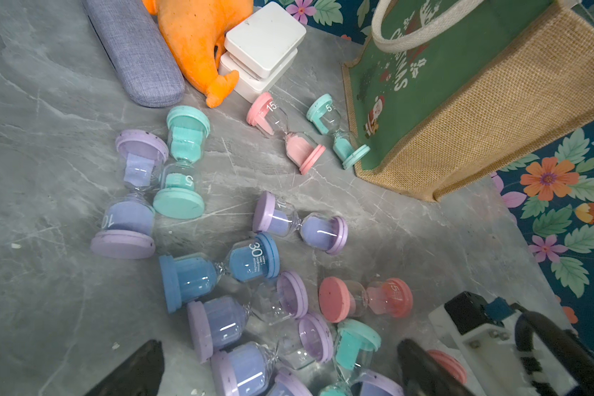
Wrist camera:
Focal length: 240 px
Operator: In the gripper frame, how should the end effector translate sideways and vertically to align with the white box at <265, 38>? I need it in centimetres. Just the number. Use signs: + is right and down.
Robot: -2.4, -14.1
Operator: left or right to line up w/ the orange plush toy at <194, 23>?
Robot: left
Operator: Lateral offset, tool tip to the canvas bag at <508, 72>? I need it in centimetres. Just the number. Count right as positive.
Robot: 21.7
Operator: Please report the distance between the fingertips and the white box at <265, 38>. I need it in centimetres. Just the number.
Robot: 35.1
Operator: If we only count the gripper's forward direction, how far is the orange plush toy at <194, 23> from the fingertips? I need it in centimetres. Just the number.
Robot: 27.2
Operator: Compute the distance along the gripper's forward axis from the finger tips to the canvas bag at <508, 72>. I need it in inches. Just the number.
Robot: 8.0
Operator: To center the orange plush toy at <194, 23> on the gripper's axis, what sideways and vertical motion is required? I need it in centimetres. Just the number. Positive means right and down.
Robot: -10.1, -14.7
